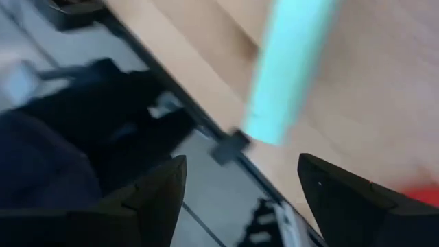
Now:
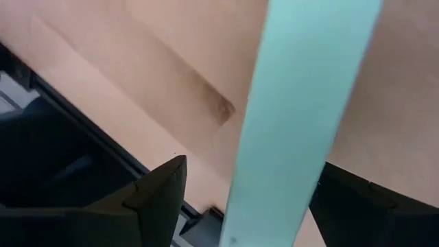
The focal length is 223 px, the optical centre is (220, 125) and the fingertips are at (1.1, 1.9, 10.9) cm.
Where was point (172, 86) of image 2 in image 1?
[220, 36]
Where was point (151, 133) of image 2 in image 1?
[202, 71]
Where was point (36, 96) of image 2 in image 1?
[120, 43]
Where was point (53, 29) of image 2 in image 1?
out of view
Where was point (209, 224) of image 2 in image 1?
[235, 145]
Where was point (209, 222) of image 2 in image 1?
[235, 143]
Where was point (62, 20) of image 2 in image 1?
out of view
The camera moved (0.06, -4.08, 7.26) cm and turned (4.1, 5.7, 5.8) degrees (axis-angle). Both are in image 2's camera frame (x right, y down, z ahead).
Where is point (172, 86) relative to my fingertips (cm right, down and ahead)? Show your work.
Same point in image 1: (220, 36)
Lens distortion: small
With the camera's turn undone = (220, 36) rotated by (-4.1, -5.7, -5.8) degrees = (190, 55)
Parallax in y = 55 - 86 = -31 px
Pixels from centre = 55 - 125 = -70 px
Depth = (focal length · move down - pixels from centre · move ahead) / parallax = (223 · (-4.08) - (-70) · 7.26) / (-31) = (-909.84 - (-508.2)) / (-31) = -401.64 / (-31) = 13.0 cm
Right of the camera = (x - centre x) · depth / focal length = (172 - 220) · 13.0 / 223 = -2.8 cm
Down from the camera = (y - centre y) · depth / focal length = (86 - 125) · 13.0 / 223 = -2.3 cm
Offset = (right, down, depth) - fingertips = (-2.8, -2.3, 13.0) - (1.1, 1.9, 10.9) = (-3.9, -4.2, 2.1) cm
Would closing now pinch that exact spot? no
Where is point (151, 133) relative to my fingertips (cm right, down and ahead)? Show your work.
Same point in image 1: (202, 71)
Lens distortion: small
With the camera's turn undone = (202, 71) rotated by (-4.1, -5.7, -5.8) degrees = (175, 90)
Parallax in y = 90 - 133 = -43 px
Pixels from centre = 90 - 125 = -35 px
Depth = (focal length · move down - pixels from centre · move ahead) / parallax = (223 · (-4.08) - (-35) · 7.26) / (-43) = (-909.84 - (-254.1)) / (-43) = -655.74 / (-43) = 15.2 cm
Right of the camera = (x - centre x) · depth / focal length = (151 - 220) · 15.2 / 223 = -4.7 cm
Down from the camera = (y - centre y) · depth / focal length = (133 - 125) · 15.2 / 223 = 0.5 cm
Offset = (right, down, depth) - fingertips = (-4.7, 0.5, 15.2) - (1.1, 1.9, 10.9) = (-5.8, -1.4, 4.3) cm
Would closing now pinch that exact spot? no
